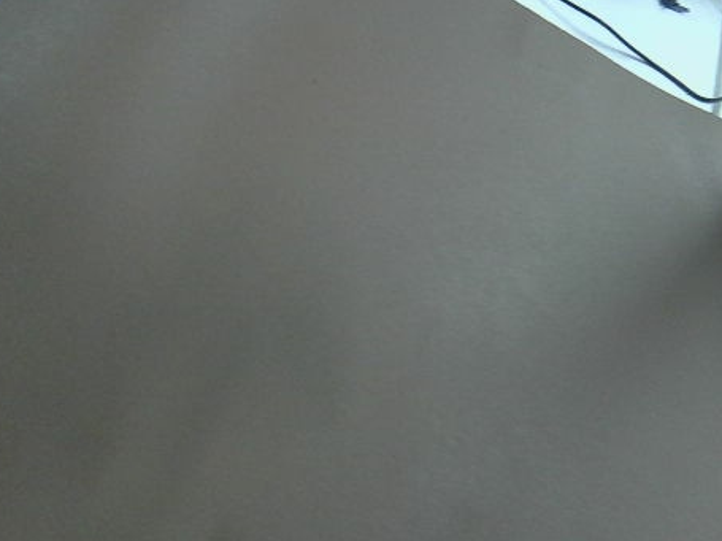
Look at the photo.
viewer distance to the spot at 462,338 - 28.8 centimetres
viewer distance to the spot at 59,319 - 23.7 centimetres
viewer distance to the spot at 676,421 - 31.0 centimetres
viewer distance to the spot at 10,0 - 27.4 centimetres
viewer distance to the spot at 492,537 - 26.0 centimetres
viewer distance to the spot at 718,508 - 30.0 centimetres
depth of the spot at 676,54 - 59.5 centimetres
